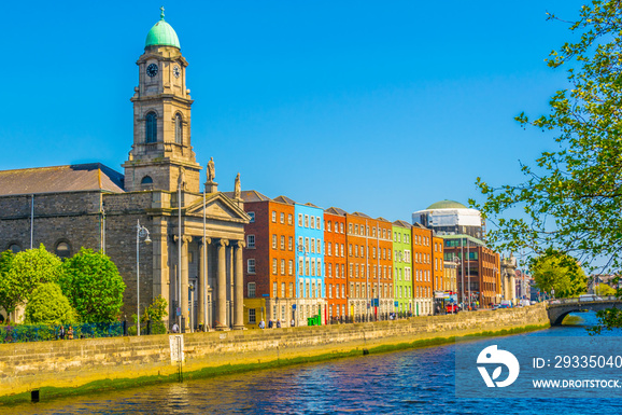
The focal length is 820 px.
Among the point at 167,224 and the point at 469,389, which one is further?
the point at 167,224

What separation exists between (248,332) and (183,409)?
21481mm

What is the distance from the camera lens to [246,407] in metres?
39.3

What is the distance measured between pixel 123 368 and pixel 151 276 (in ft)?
101

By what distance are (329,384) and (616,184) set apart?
3528cm

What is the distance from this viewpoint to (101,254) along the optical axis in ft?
236

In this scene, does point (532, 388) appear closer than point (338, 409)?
No

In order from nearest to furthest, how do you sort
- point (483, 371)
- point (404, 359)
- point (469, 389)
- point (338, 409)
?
point (338, 409) < point (469, 389) < point (483, 371) < point (404, 359)

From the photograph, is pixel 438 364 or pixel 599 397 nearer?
pixel 599 397

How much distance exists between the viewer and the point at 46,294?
5941cm

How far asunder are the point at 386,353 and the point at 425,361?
1207 centimetres

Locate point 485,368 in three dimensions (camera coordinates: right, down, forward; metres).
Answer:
(13.11, 12.04, 62.14)

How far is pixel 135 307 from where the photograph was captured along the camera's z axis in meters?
77.4

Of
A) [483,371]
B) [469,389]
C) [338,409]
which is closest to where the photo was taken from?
[338,409]

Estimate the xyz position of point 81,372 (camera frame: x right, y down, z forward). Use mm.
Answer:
(-12431, 8910, 44113)

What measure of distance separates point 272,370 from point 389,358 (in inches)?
589

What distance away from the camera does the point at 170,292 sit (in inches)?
3085

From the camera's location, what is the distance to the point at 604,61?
57.0ft

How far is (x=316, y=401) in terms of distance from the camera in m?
42.1

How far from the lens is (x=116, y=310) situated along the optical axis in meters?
70.1

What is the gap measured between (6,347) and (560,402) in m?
27.7

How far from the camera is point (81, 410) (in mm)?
37976

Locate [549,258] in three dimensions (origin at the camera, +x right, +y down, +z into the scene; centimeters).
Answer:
(519, 110, 1809)
